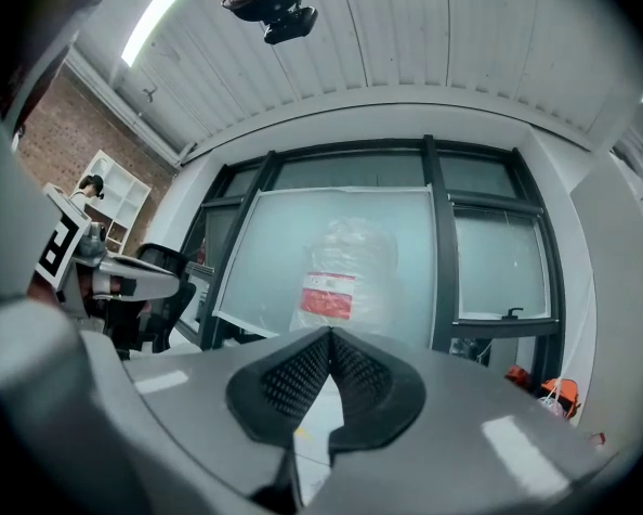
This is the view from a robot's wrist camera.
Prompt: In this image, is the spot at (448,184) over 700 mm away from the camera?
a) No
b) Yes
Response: b)

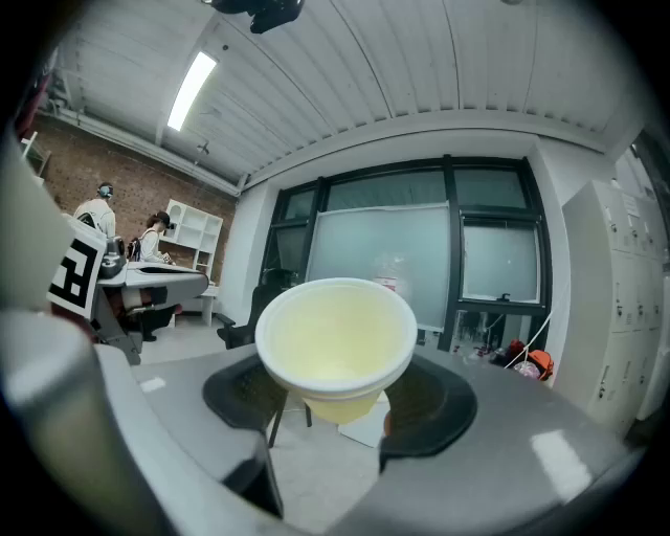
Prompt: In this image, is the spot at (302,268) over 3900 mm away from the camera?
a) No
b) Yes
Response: a)

